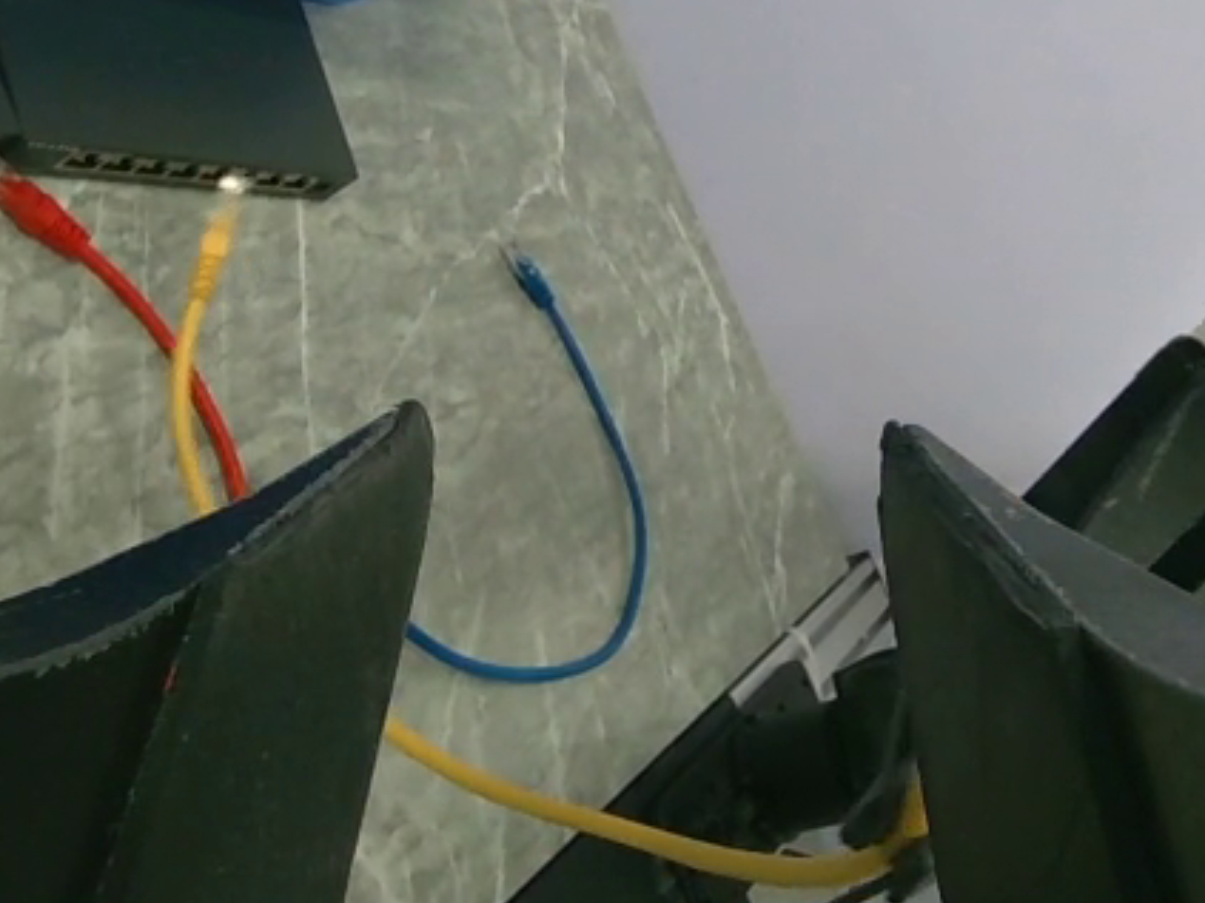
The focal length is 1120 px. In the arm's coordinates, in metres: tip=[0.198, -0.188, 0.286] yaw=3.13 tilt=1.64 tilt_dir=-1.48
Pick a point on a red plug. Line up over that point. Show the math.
Red plug: at (12, 195)
Spot straight below the gripper: left of the image
Offset right in the image ≈ -0.040 m (measured in the arm's xy plane; from this camera angle, the point appears right of the landing spot)
Offset up in the image ≈ 0.205 m
Image right, in the arm's axes = (cos(yaw), sin(yaw)) = (cos(3.13), sin(3.13)) = (-1.000, 0.012)
Image up, in the arm's axes = (-sin(yaw), cos(yaw)) = (-0.012, -1.000)
Move = offset right * image right + offset up * image up = -0.040 * (-1.000, 0.012) + 0.205 * (-0.012, -1.000) = (0.038, -0.205) m
Goal = tip + move = (0.198, -0.188) + (0.038, -0.205) = (0.236, -0.393) m
Length of the move = sqrt(0.038^2 + (-0.205)^2) = 0.208 m
Already lined up (within 0.02 m)? 0.208 >= 0.02, so no
